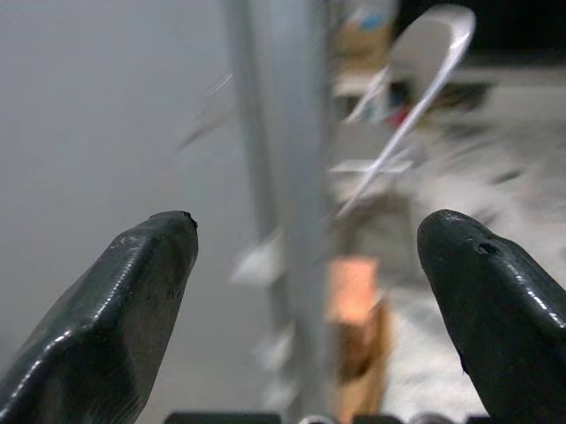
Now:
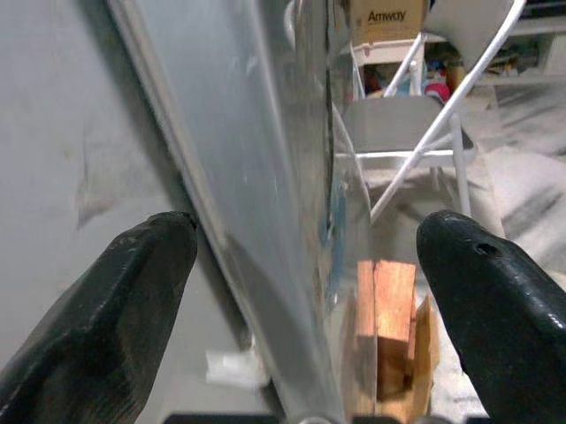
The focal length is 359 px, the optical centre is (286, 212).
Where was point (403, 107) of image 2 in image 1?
[368, 133]
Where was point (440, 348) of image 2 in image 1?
[395, 337]
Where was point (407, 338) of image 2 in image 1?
[363, 326]
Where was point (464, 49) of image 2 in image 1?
[415, 85]
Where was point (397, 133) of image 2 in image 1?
[360, 152]
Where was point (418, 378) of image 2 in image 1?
[373, 363]
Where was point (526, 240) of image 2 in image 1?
hidden
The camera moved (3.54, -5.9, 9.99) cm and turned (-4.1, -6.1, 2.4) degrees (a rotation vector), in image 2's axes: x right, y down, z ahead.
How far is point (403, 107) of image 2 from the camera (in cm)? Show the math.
Match in image 1: (368, 133)
Lens distortion: small
With the camera's turn undone = (368, 133) rotated by (4.1, 6.1, -2.4) degrees = (407, 98)
Parallax in y = 98 − 107 = -9 px, too small to triangulate
Depth by eye ≈ 96.7 cm
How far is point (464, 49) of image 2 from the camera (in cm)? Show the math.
Match in image 1: (415, 85)
Lens distortion: small
With the camera's turn undone = (415, 85) rotated by (4.1, 6.1, -2.4) degrees = (458, 42)
Parallax in y = 42 − 49 = -7 px, too small to triangulate
Depth by eye ≈ 74.5 cm
